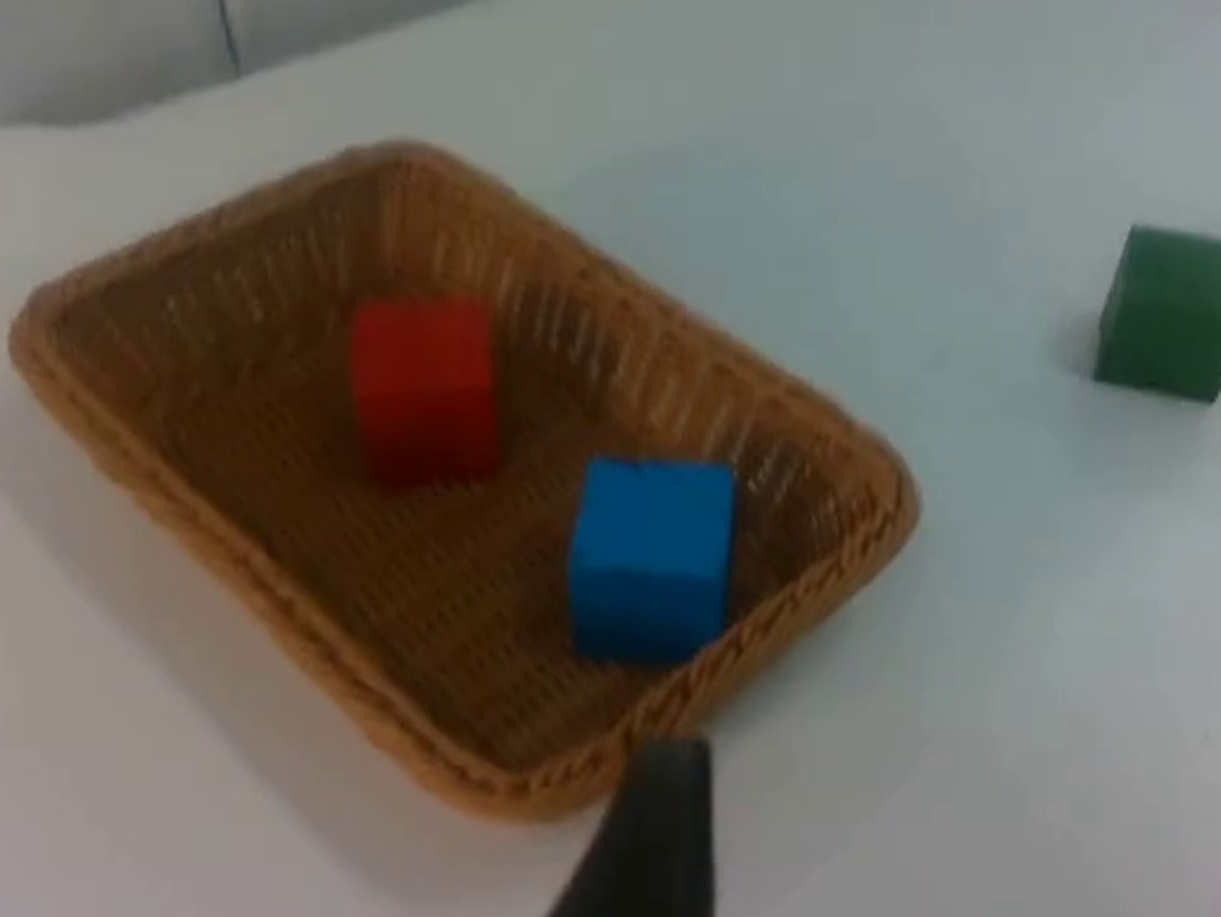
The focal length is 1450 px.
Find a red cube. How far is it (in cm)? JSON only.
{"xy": [424, 388], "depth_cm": 50.7}
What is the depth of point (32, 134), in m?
0.715
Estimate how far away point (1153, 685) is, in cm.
50.1
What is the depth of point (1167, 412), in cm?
59.8
